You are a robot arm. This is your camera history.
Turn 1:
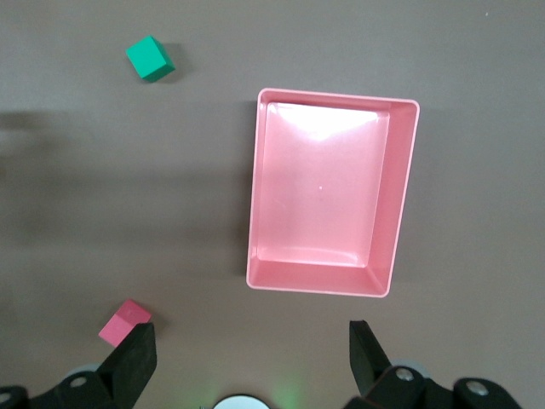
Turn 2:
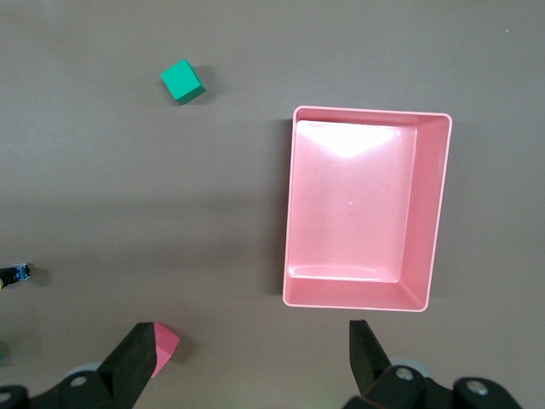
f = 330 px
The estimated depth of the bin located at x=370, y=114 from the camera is 0.52 m.
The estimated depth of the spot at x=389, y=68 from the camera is 0.57 m.
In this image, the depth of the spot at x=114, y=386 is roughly 0.11 m.
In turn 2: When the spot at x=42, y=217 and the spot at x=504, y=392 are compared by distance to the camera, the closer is the spot at x=504, y=392.
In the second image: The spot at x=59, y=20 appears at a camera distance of 0.57 m.
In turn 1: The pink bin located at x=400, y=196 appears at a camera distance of 0.53 m.
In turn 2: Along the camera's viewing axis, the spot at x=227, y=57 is 0.57 m out.
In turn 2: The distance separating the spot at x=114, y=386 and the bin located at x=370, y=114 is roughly 0.51 m.
